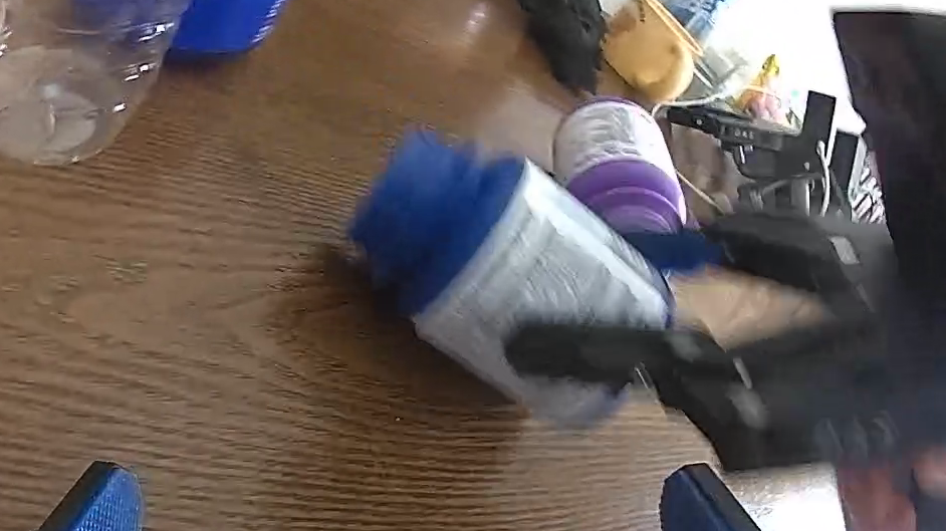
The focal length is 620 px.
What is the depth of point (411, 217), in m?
0.169
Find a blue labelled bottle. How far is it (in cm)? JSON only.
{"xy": [479, 245], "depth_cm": 16.5}
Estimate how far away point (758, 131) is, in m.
0.533
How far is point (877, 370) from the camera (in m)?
0.112
